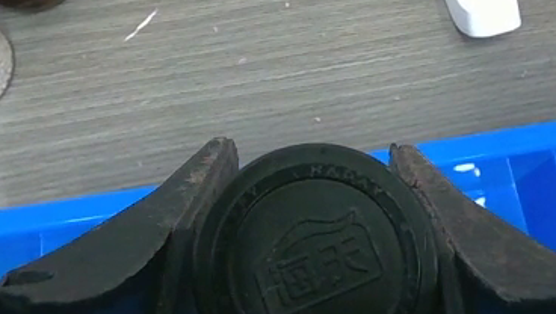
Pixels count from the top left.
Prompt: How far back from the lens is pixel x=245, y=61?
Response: The camera is 14.2 inches from pixel x=245, y=61.

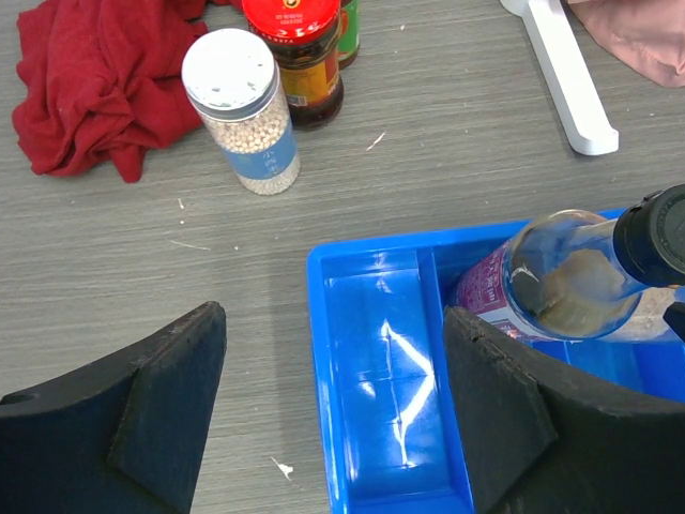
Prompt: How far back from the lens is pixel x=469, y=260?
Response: The camera is 14.0 inches from pixel x=469, y=260.

